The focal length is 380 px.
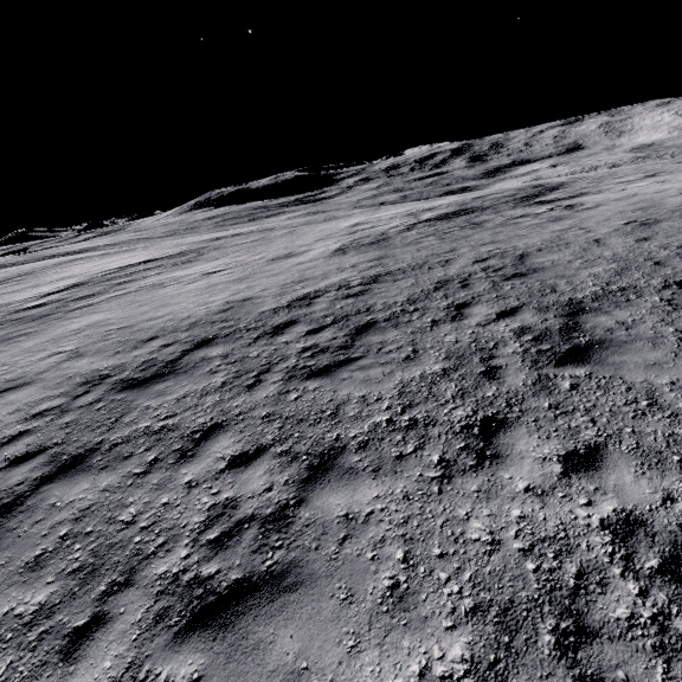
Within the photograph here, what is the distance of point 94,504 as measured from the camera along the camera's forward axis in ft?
16.1

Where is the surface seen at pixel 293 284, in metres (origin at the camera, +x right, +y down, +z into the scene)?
(-1.67, -1.94, 13.09)

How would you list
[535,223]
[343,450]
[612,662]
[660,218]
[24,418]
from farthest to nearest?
[535,223], [660,218], [24,418], [343,450], [612,662]

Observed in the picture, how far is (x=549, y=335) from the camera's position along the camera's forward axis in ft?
22.0

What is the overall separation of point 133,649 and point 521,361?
6.00 meters

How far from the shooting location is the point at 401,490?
13.9 ft

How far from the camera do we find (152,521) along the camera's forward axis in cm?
449

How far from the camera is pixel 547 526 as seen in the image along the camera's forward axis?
11.8 feet

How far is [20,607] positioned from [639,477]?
6.44 meters

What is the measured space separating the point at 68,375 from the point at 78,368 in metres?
0.35

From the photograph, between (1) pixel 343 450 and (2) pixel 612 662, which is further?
(1) pixel 343 450

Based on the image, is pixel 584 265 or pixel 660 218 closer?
pixel 584 265

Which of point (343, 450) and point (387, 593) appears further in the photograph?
point (343, 450)

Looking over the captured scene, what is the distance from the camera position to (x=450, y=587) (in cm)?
324

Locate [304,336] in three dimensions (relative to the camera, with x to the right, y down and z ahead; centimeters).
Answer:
(-83, -9, 861)

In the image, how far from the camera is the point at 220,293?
46.0ft

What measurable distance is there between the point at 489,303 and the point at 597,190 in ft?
57.6

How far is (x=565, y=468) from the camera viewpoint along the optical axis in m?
4.14

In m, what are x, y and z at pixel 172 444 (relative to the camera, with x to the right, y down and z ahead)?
(-2.62, 1.61, 5.80)

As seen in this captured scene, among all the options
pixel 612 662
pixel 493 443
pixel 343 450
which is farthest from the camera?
pixel 343 450

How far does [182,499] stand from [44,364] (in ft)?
27.9

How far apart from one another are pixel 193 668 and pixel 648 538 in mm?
3994

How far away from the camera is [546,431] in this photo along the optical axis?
4680mm
